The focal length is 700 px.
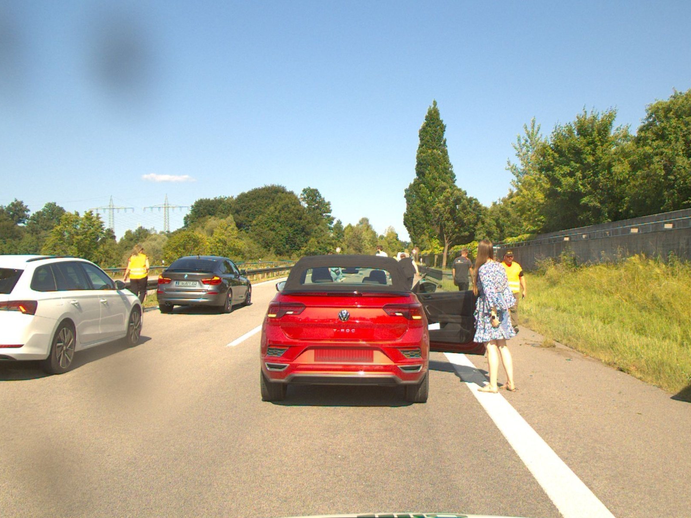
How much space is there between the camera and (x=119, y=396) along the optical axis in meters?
7.78

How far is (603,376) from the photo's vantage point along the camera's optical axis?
30.0ft

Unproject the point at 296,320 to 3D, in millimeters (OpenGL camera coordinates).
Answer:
(-482, -577, -6923)

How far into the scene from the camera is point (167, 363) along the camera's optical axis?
10.0 metres

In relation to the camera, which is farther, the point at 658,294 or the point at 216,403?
the point at 658,294

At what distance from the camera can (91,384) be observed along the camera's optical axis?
27.4ft

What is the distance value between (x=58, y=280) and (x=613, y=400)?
6.96 m

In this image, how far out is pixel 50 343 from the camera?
8.70 metres

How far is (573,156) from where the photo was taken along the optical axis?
97.0 ft

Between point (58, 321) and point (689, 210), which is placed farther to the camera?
point (689, 210)

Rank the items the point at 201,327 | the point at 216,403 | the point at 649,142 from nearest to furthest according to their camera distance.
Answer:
the point at 216,403, the point at 201,327, the point at 649,142

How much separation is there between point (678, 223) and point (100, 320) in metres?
15.8

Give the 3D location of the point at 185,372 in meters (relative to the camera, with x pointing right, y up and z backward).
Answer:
(-2.13, -1.44, -9.38)

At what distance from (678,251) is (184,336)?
13.8 metres

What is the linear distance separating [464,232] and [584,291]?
30782 millimetres

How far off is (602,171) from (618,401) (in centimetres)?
2357

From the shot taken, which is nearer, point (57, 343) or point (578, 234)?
point (57, 343)

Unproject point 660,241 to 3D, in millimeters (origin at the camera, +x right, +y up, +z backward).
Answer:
(9402, 493, -20417)

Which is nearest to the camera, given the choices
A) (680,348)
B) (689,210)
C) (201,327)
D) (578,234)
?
(680,348)

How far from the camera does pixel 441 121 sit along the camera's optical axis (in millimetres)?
64867

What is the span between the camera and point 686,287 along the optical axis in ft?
51.6

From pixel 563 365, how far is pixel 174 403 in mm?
5656

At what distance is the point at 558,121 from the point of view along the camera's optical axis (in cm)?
3030
